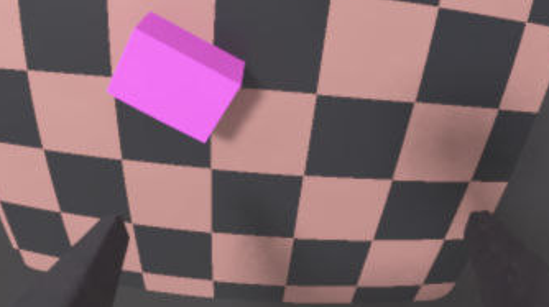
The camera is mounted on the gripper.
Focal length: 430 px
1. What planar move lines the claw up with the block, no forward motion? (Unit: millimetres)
39 millimetres left, then 17 millimetres up
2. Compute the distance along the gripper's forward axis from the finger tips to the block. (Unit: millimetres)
51 millimetres
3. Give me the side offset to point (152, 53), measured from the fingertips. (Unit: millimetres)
46 millimetres left
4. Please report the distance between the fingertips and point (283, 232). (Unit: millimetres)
102 millimetres
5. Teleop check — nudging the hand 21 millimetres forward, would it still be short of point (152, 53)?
Yep
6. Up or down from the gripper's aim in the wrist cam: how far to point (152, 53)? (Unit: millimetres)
25 millimetres up
